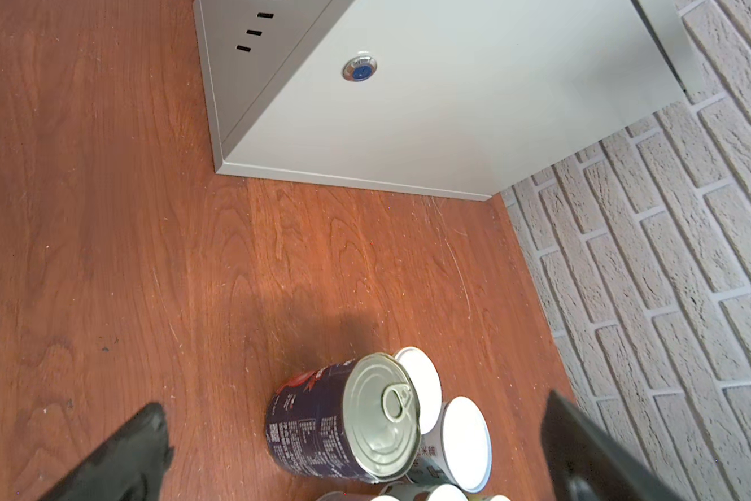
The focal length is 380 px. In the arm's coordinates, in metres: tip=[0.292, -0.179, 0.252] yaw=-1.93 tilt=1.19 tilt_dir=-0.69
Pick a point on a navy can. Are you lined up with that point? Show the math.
Navy can: pixel (341, 419)
Going straight down, the gripper lands at: (121, 462)
Gap right in the image ≈ 0.101 m
Gap up in the image ≈ 0.020 m
Image right, in the arm's axes = (cos(yaw), sin(yaw)) = (cos(-1.93), sin(-1.93)) = (-0.352, -0.936)
Image up, in the arm's axes = (-sin(yaw), cos(yaw)) = (0.936, -0.352)
Move = gap right × image right + gap up × image up = 0.101 × (-0.352, -0.936) + 0.020 × (0.936, -0.352) = (-0.017, -0.102) m
Target = tip + move = (0.292, -0.179) + (-0.017, -0.102) = (0.275, -0.281) m
Length of the move = √((-0.017)² + (-0.102)²) = 0.103 m
Lined up (within 0.02 m)? 0.103 ≥ 0.02, so no
